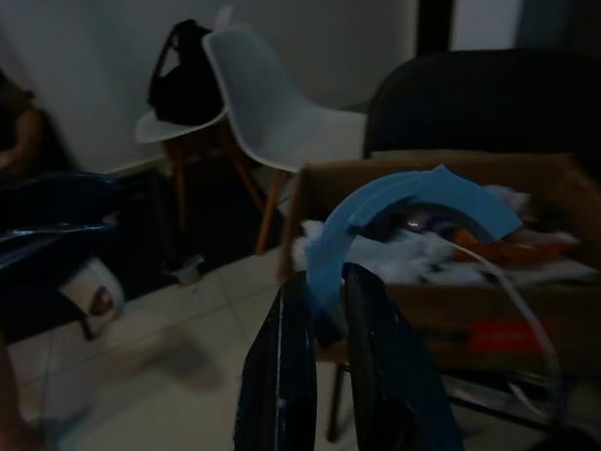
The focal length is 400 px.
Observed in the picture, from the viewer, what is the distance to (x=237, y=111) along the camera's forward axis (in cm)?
113.3

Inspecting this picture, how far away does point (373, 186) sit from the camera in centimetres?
10.0

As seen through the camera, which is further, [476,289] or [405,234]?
[405,234]

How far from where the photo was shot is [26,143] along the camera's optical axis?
1.070 metres

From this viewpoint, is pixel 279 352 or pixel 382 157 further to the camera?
pixel 382 157

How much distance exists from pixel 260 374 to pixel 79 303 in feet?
2.730

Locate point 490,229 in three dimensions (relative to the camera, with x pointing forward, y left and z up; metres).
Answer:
(0.103, -0.050, -0.001)

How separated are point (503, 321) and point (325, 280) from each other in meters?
0.481

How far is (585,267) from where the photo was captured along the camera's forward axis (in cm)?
49.8

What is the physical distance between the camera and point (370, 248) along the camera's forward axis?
1.803 feet

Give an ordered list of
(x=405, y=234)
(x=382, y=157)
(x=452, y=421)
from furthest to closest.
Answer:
1. (x=382, y=157)
2. (x=405, y=234)
3. (x=452, y=421)

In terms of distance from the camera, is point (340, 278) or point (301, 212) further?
point (301, 212)

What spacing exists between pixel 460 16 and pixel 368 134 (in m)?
0.290

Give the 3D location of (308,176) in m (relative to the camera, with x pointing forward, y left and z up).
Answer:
(0.728, -0.016, 0.091)

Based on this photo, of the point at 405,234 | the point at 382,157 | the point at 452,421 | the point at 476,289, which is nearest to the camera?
the point at 452,421

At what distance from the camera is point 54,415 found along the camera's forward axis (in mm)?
992

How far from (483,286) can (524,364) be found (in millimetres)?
165

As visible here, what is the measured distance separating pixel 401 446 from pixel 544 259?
0.556 meters

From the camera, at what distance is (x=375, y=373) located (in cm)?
6.9

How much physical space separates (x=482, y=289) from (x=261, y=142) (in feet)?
2.848

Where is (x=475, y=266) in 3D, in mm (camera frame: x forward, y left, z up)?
(505, -223, -52)

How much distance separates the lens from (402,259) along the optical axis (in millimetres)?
544

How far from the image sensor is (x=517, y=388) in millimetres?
561
